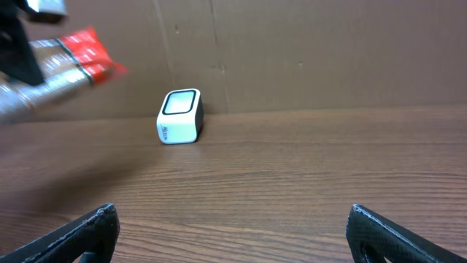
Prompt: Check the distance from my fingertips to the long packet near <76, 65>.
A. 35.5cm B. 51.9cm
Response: A.

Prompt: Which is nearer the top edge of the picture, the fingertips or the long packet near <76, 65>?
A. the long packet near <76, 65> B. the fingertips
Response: A.

